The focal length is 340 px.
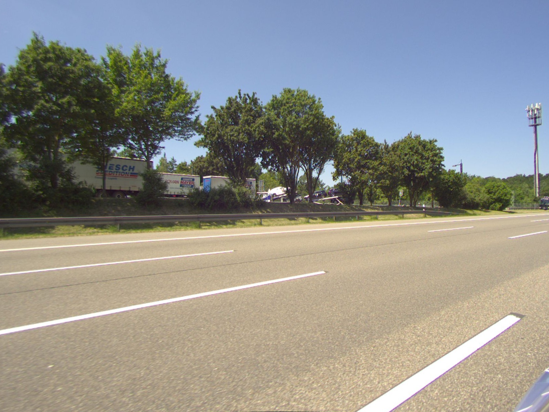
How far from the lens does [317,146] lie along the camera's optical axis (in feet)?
105

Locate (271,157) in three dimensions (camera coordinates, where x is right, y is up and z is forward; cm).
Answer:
(-23, 487, 3568)

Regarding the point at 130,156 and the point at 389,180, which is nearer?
the point at 130,156

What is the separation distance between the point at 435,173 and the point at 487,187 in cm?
2237

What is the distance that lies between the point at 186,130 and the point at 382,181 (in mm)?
23686

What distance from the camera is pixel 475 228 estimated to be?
19.5 metres

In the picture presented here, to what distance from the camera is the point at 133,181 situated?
3135 centimetres

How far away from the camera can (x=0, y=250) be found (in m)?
9.81

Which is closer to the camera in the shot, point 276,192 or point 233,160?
point 233,160

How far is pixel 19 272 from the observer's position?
7012 millimetres

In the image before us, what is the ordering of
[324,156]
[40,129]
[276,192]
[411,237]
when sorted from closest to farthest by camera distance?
[411,237] < [40,129] < [324,156] < [276,192]

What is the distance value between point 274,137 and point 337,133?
843cm

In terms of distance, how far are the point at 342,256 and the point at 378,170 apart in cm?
3310

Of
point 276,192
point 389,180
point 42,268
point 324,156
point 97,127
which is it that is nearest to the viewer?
point 42,268

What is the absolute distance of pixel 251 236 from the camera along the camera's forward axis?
14126mm

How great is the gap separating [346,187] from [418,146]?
12243 millimetres

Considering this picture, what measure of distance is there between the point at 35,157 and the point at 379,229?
20.0 meters

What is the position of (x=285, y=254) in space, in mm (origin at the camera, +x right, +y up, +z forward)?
(316, -1278, 9353)

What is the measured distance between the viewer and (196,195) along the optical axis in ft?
86.5

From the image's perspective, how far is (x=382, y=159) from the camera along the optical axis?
4104cm

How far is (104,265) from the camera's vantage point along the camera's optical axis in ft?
25.3

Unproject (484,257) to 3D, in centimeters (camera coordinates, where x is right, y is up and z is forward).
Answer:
(567, -134, 906)

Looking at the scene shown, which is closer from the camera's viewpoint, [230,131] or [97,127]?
[97,127]
